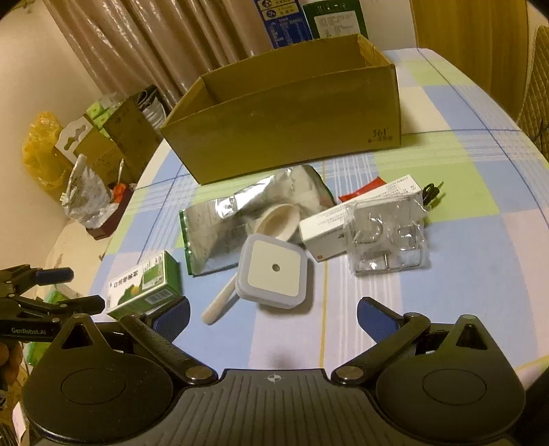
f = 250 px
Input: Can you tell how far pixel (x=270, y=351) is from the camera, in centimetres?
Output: 22.4 centimetres
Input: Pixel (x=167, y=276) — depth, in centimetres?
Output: 28.7 centimetres
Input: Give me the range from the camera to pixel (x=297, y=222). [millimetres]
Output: 255 millimetres
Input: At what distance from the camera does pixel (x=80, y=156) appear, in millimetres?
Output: 882 millimetres
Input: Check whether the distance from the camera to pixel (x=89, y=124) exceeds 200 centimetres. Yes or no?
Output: no
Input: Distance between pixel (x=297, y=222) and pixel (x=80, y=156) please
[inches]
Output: 45.7 inches
